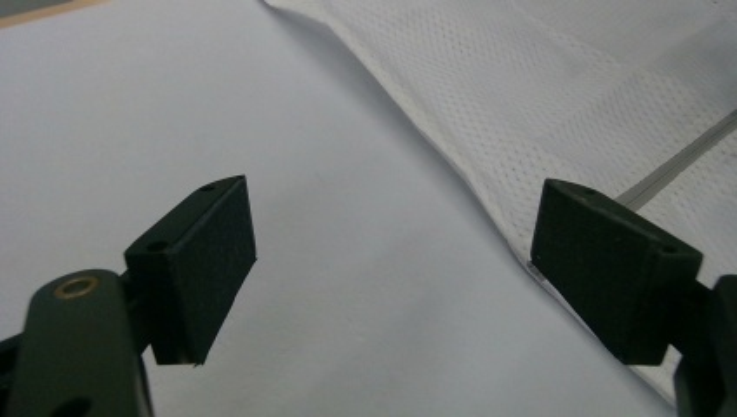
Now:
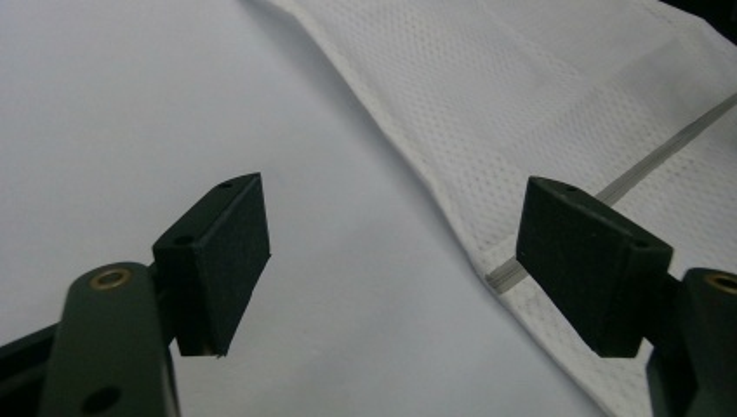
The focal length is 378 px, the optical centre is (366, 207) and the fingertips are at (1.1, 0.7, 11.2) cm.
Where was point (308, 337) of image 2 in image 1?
[351, 325]
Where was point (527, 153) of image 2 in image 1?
[565, 142]
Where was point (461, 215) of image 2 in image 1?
[498, 204]
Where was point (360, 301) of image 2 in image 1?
[401, 290]
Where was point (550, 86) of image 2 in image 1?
[585, 75]
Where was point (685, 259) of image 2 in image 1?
out of view
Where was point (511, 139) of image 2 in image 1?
[547, 129]
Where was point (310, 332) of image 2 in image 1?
[353, 320]
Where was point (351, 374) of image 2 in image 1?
[395, 361]
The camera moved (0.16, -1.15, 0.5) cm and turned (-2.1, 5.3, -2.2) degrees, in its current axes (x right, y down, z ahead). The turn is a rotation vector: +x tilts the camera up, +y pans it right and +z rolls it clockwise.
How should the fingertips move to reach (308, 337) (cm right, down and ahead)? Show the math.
Match in image 1: (351, 325)
Lens distortion: small
With the camera's turn undone = (351, 325) rotated by (2.1, -5.3, 2.2) degrees = (312, 310)
Parallax in y = 310 - 337 = -27 px
Pixels from centre = 310 - 207 = 103 px
Depth = (focal length · move down - pixels from centre · move ahead) / parallax = (378 · (-1.15) - 103 · 0.5) / (-27) = (-434.7 - 51.5) / (-27) = -486.2 / (-27) = 18.0 cm
Right of the camera = (x - centre x) · depth / focal length = (308 - 366) · 18.0 / 378 = -2.8 cm
Down from the camera = (y - centre y) · depth / focal length = (337 - 207) · 18.0 / 378 = 6.2 cm
Offset = (right, down, depth) - fingertips = (-2.8, 6.2, 18.0) - (1.1, 0.7, 11.2) = (-3.9, 5.5, 6.8) cm
Between the fingers? no
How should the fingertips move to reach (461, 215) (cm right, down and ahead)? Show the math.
Match in image 1: (498, 204)
Lens distortion: small
With the camera's turn undone = (498, 204) rotated by (2.1, -5.3, 2.2) degrees = (460, 195)
Parallax in y = 195 - 215 = -20 px
Pixels from centre = 195 - 207 = -12 px
Depth = (focal length · move down - pixels from centre · move ahead) / parallax = (378 · (-1.15) - (-12) · 0.5) / (-20) = (-434.7 - (-6)) / (-20) = -428.7 / (-20) = 21.4 cm
Right of the camera = (x - centre x) · depth / focal length = (461 - 366) · 21.4 / 378 = 5.4 cm
Down from the camera = (y - centre y) · depth / focal length = (215 - 207) · 21.4 / 378 = 0.5 cm
Offset = (right, down, depth) - fingertips = (5.4, 0.5, 21.4) - (1.1, 0.7, 11.2) = (4.3, -0.2, 10.2) cm
Between the fingers? no
